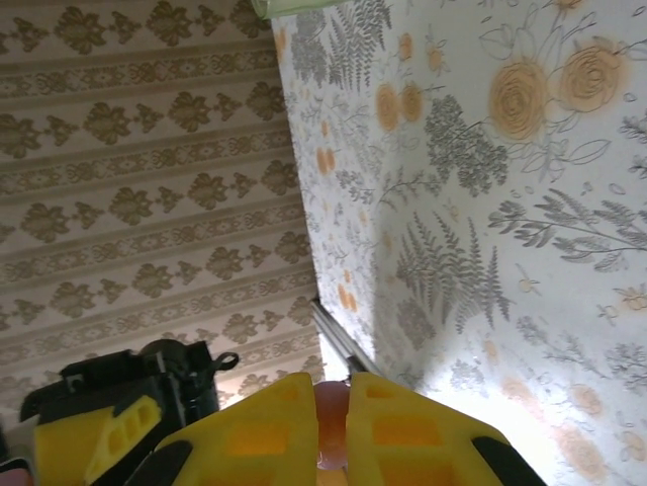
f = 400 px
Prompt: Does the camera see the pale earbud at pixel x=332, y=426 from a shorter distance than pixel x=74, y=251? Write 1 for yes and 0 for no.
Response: 1

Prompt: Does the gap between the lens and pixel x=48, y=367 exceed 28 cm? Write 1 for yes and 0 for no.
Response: 1

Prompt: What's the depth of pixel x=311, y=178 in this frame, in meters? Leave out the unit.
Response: 0.62

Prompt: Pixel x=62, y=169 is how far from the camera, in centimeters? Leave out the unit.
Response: 65

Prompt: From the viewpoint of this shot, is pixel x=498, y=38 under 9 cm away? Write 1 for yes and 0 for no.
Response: 0

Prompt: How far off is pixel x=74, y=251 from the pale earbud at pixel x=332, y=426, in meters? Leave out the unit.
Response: 0.74

